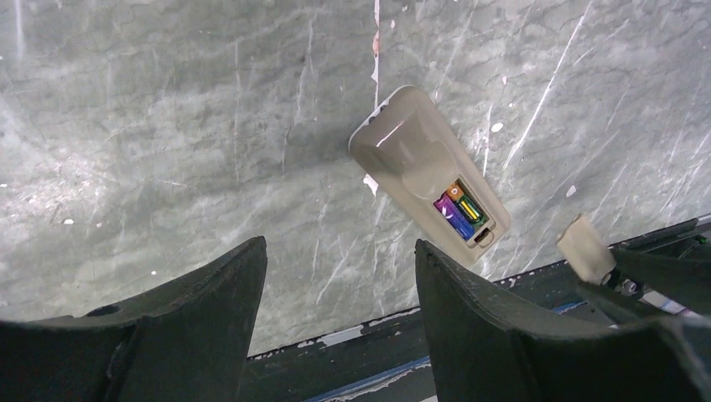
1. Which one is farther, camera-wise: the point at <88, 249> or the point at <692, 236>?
That would be the point at <692, 236>.
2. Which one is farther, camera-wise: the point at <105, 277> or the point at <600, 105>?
That would be the point at <600, 105>.
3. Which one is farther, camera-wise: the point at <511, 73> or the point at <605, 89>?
That would be the point at <605, 89>.
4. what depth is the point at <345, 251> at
226 millimeters from the camera.
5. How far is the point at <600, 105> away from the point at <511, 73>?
Straight line: 91 millimeters.
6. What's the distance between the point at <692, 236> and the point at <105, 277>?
About 524 millimeters apart.
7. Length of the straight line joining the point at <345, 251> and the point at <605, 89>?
Around 213 millimeters.
